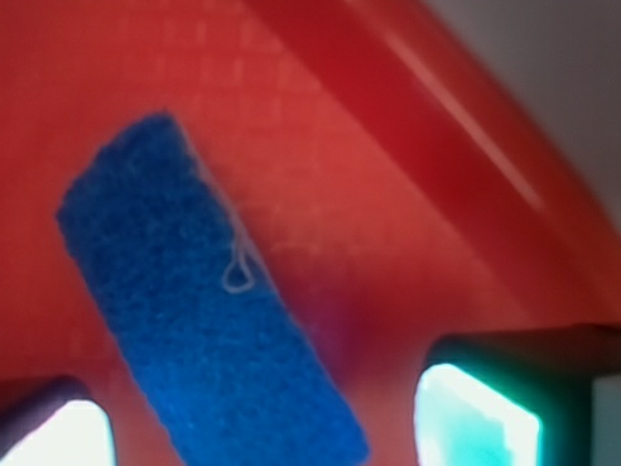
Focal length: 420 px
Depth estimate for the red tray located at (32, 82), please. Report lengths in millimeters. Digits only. 78
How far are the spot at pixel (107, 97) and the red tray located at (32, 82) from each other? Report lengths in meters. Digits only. 0.016
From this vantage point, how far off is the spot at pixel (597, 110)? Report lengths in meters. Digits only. 0.097
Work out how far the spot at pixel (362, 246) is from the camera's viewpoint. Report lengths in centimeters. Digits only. 8.8
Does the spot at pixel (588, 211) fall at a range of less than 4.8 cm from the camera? no
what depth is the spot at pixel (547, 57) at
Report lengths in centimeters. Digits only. 9.5
